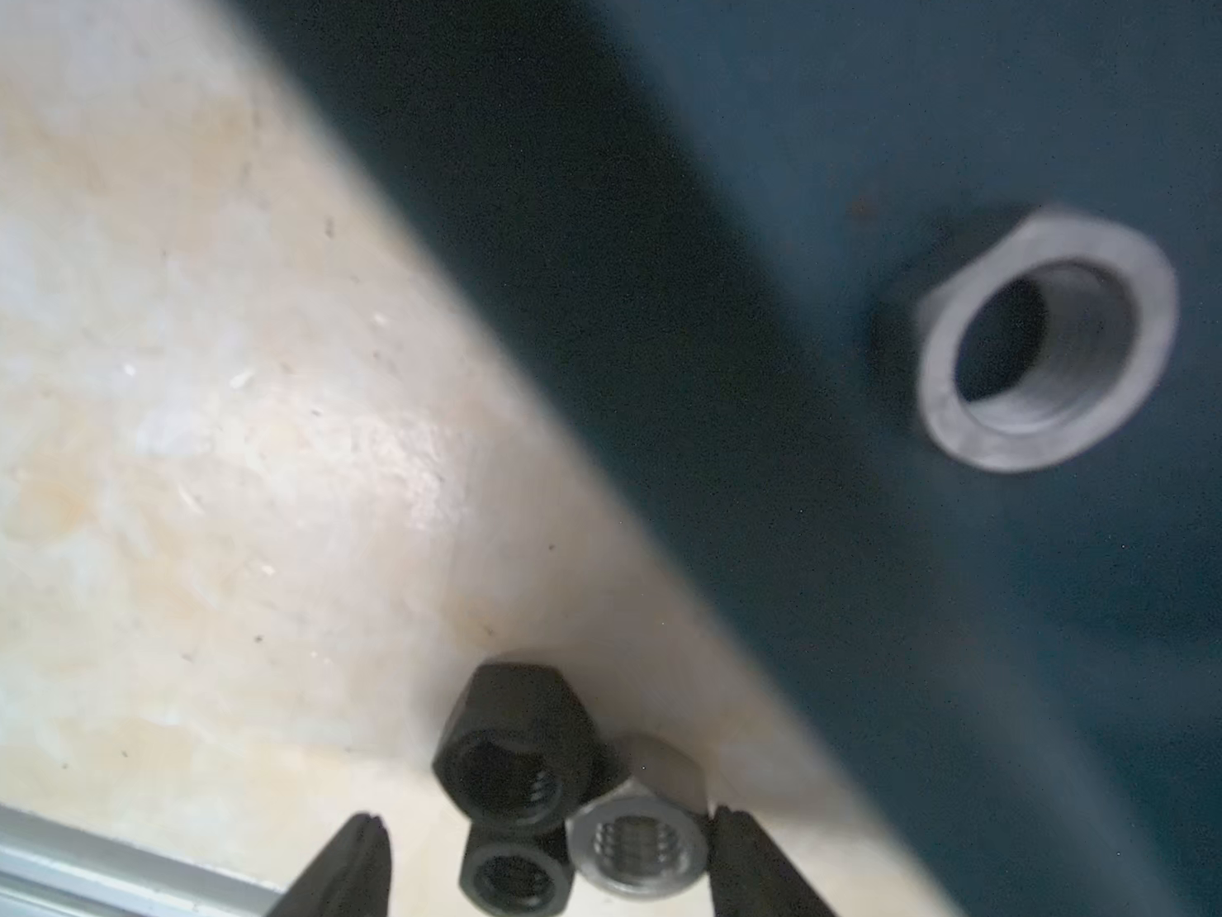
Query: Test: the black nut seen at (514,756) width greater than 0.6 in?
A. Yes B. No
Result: A
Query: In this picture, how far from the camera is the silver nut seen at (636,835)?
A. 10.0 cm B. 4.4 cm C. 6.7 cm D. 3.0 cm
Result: A
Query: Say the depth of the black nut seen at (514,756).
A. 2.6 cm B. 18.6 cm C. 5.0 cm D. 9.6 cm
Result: D
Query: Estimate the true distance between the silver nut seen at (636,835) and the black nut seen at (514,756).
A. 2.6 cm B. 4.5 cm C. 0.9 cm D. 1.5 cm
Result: A
